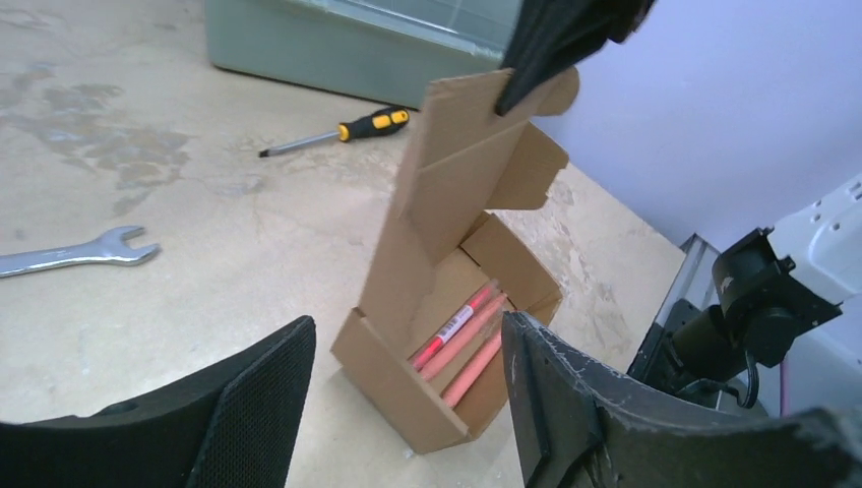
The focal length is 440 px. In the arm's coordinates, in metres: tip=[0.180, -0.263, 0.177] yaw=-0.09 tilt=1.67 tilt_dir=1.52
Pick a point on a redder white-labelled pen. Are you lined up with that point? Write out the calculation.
Redder white-labelled pen: at (486, 292)
Where the gripper would land if lowered straight down: below the picture
Error right in the picture ~ 0.116 m
Error up in the picture ~ 0.176 m
Picture right, in the arm's axes = (cos(yaw), sin(yaw)) = (cos(-0.09), sin(-0.09)) = (0.996, -0.090)
Picture up, in the arm's axes = (-sin(yaw), cos(yaw)) = (0.090, 0.996)
Move = error right * picture right + error up * picture up = 0.116 * (0.996, -0.090) + 0.176 * (0.090, 0.996) = (0.131, 0.165) m
New position = tip + move = (0.180, -0.263) + (0.131, 0.165) = (0.311, -0.098) m
Distance to move = sqrt(0.131**2 + 0.165**2) = 0.211 m
Lined up (within 0.02 m)? 0.211 >= 0.02, so no
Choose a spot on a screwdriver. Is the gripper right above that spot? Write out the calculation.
Screwdriver: at (387, 121)
Where the gripper would land if lowered straight down: below the picture
Error right in the picture ~ -0.003 m
Error up in the picture ~ 0.387 m
Picture right, in the arm's axes = (cos(yaw), sin(yaw)) = (cos(-0.09), sin(-0.09)) = (0.996, -0.090)
Picture up, in the arm's axes = (-sin(yaw), cos(yaw)) = (0.090, 0.996)
Move = error right * picture right + error up * picture up = -0.003 * (0.996, -0.090) + 0.387 * (0.090, 0.996) = (0.032, 0.386) m
New position = tip + move = (0.180, -0.263) + (0.032, 0.386) = (0.212, 0.123) m
Distance to move = sqrt(0.032**2 + 0.386**2) = 0.387 m
Lined up (within 0.02 m)? 0.387 >= 0.02, so no
